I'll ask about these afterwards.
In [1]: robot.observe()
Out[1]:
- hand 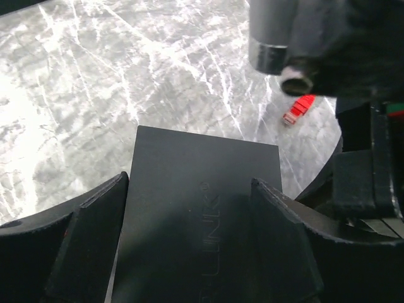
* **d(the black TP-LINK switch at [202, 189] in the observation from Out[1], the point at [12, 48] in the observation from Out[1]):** 178 millimetres
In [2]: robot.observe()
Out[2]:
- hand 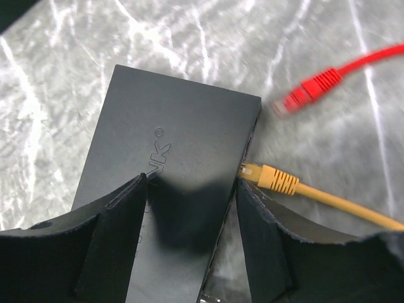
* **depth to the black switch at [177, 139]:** 149 millimetres
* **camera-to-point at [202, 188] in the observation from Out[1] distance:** 150 millimetres
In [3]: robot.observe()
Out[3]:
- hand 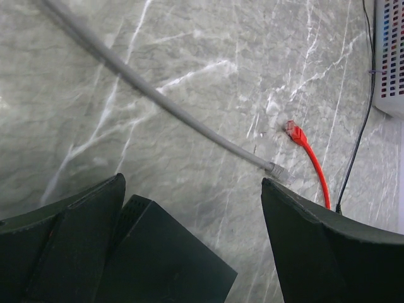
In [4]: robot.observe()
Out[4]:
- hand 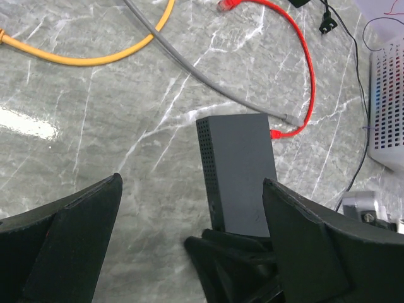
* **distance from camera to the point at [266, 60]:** 373 millimetres
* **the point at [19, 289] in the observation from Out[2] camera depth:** 51 millimetres
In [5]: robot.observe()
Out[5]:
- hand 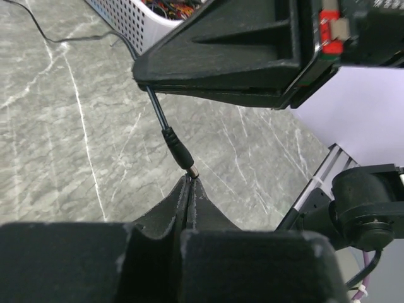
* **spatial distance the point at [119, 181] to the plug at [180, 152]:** 198 millimetres
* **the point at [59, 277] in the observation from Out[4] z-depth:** 85 millimetres
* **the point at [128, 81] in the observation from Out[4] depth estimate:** 248 millimetres
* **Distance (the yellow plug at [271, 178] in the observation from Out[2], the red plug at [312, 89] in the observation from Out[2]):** 58 millimetres
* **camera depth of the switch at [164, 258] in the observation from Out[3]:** 154 millimetres
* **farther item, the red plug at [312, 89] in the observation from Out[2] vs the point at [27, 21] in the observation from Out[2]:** The point at [27, 21] in the observation from Out[2]
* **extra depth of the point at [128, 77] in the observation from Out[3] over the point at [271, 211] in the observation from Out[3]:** 24 millimetres
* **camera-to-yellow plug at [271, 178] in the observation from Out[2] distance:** 146 millimetres
